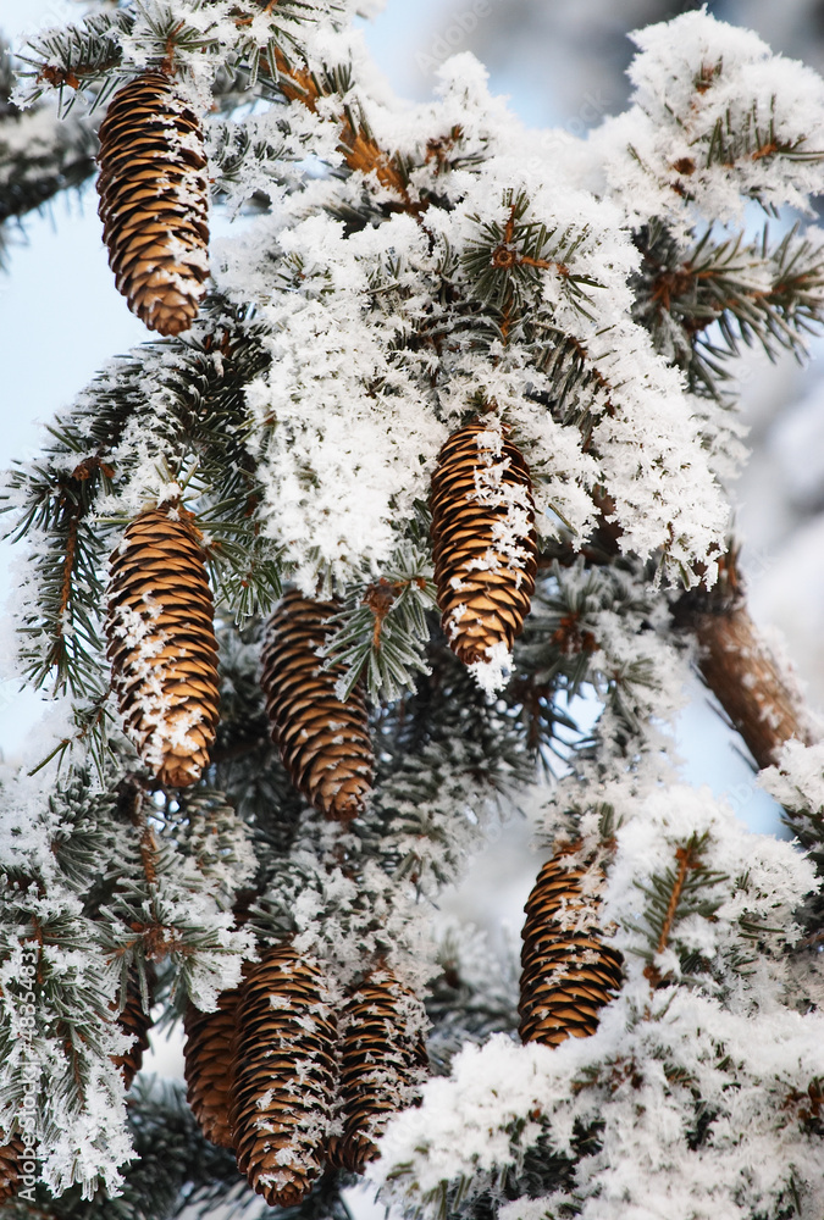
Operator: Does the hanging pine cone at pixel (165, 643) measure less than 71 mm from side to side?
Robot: Yes.
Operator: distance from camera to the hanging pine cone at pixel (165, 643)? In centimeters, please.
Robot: About 52.2 cm.
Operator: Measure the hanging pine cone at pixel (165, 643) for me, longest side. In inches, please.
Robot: About 4.3 in.
